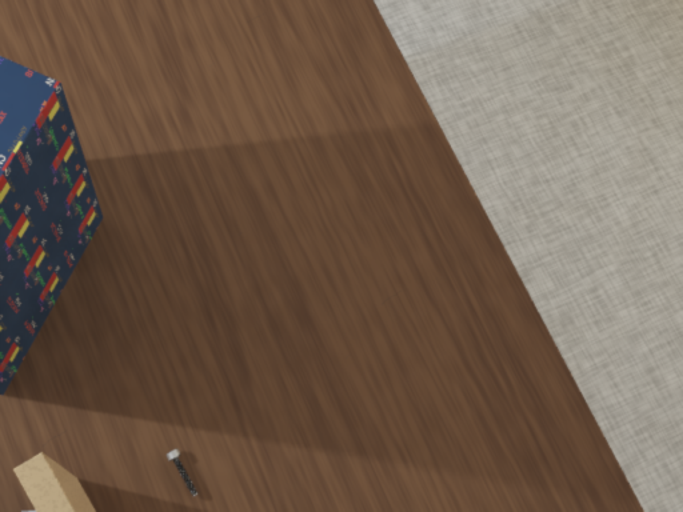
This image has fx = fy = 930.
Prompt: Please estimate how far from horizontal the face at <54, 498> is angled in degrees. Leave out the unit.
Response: 0

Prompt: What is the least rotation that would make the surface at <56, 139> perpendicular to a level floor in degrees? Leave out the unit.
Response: 0

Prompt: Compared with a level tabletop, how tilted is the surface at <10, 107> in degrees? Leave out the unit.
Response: 0

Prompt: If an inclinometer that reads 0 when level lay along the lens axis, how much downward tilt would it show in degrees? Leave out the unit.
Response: 69

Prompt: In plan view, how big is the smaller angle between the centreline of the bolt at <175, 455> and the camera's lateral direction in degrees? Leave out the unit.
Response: 59

